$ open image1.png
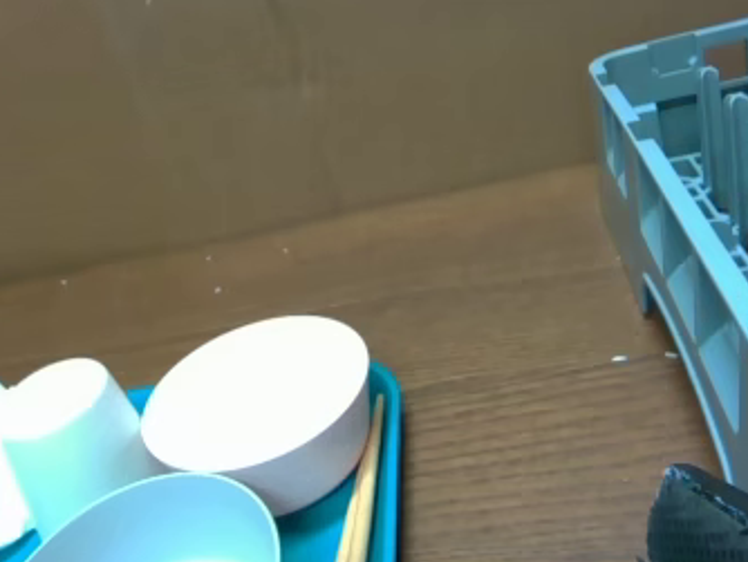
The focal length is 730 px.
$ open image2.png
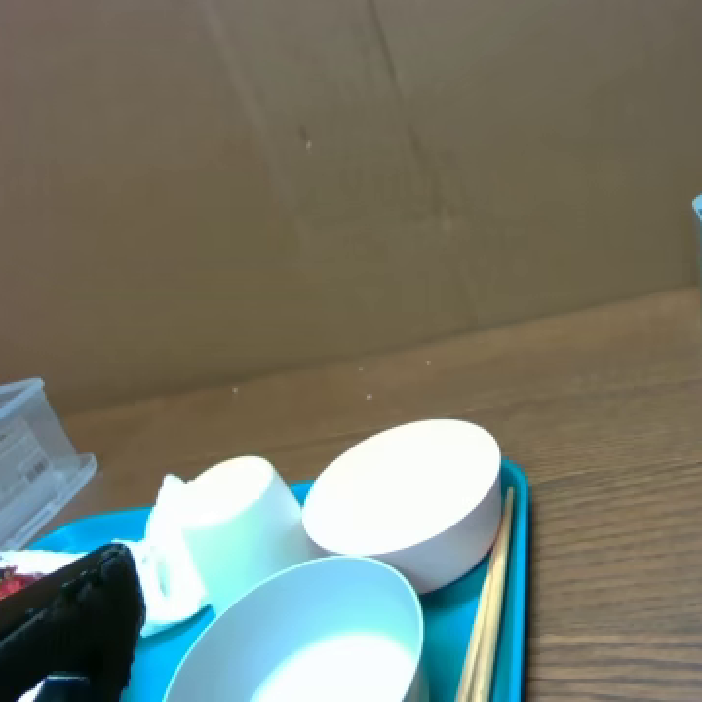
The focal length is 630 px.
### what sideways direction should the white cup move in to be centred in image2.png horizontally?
right

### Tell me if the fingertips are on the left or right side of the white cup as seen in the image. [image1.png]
right

